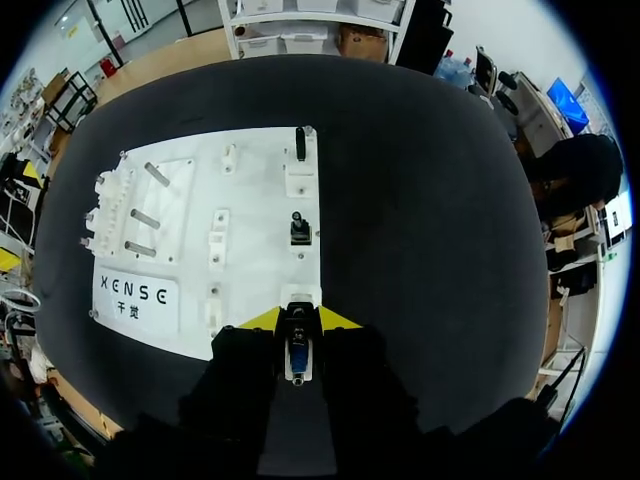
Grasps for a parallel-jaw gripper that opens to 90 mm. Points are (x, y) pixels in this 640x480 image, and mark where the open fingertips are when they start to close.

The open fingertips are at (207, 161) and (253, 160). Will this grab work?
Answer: Yes

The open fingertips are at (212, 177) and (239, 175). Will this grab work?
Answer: No

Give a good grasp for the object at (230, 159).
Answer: [[215, 157], [246, 156]]

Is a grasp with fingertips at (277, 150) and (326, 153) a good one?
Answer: Yes

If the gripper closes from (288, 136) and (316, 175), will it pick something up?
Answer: Yes

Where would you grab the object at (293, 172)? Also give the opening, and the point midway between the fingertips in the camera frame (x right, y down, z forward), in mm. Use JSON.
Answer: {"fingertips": [[277, 153], [325, 154]], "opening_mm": 45, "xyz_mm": [-6, -75, 189]}

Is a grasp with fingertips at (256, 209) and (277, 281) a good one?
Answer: No

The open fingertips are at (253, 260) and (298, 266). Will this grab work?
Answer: No

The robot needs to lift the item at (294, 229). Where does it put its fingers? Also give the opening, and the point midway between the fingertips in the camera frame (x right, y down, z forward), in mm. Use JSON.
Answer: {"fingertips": [[279, 234], [323, 237]], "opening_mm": 38, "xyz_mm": [-6, 2, 182]}

